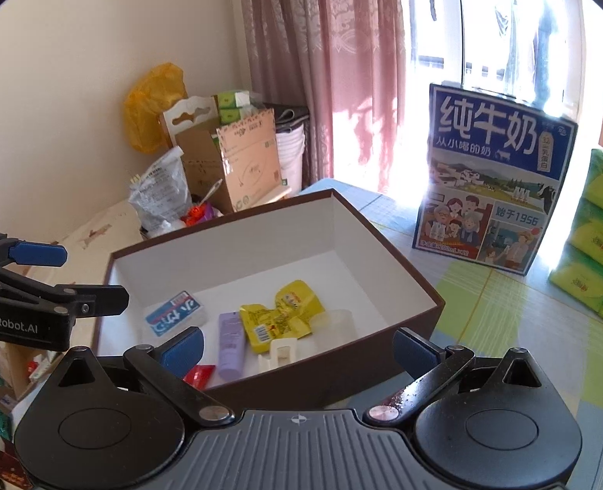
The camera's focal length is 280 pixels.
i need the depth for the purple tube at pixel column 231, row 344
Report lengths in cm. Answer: about 32.8 cm
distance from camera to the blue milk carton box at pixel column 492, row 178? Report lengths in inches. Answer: about 13.5 in
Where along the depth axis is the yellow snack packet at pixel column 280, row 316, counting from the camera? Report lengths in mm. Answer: about 367 mm
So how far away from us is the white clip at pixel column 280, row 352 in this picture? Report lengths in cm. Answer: about 31.5 cm
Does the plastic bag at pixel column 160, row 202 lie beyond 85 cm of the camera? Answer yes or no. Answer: yes
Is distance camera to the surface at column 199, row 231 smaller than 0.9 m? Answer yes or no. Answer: yes
